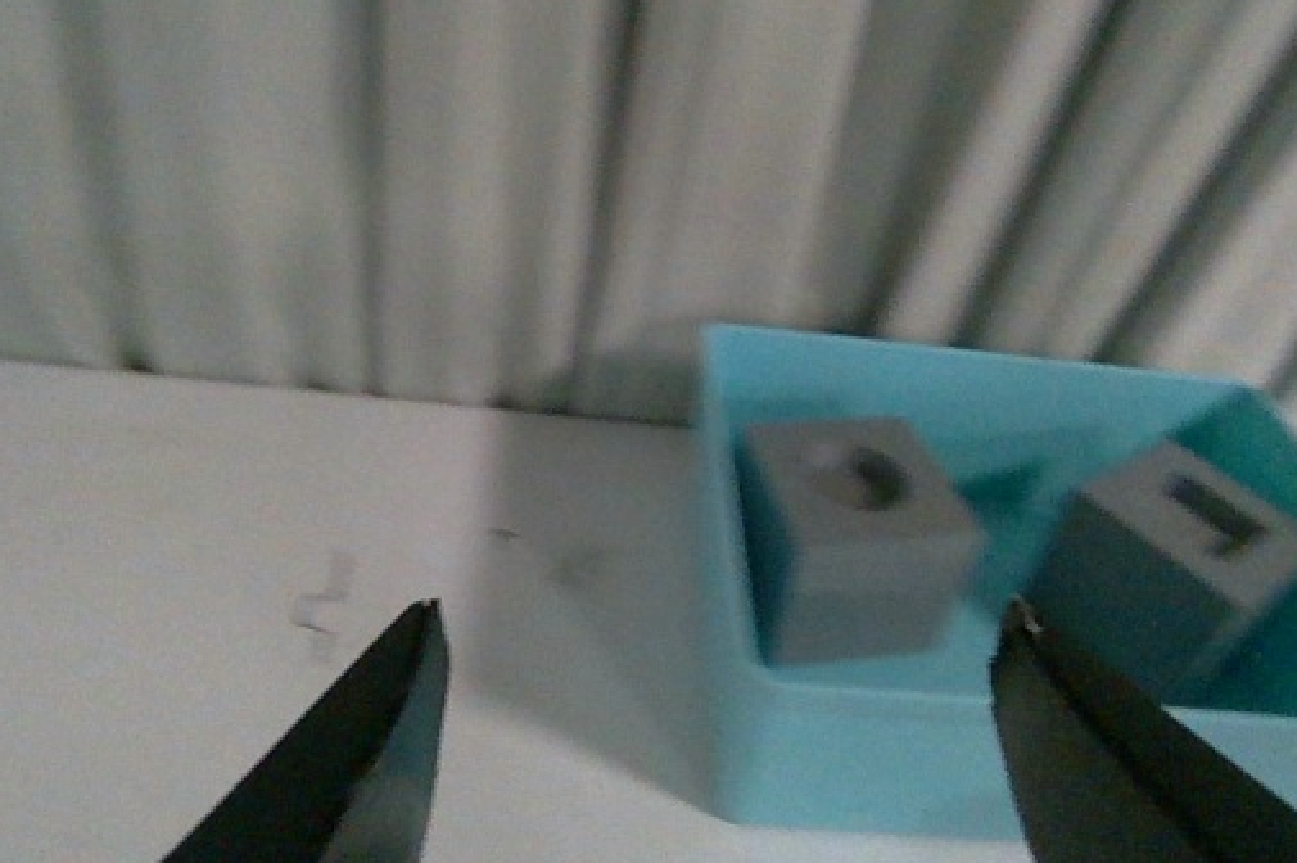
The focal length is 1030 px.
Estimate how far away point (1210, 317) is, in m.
0.57
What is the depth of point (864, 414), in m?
0.57
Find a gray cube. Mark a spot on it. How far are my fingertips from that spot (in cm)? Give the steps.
Where the fingertips would meet: at (695, 611), depth ~ 10.2 cm
Gray cube: at (866, 545), depth ~ 44.7 cm
Forward = object depth - fingertip depth = 44.7 - 10.2 = 34.5 cm
Right of the fingertips ~ 10.5 cm
Down from the fingertips ~ 4.4 cm
Straight-line distance = sqrt(forward**2 + right**2 + down**2) = sqrt(34.5**2 + 10.5**2 + 4.4**2) = 36.3 cm
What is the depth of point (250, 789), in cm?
7.3
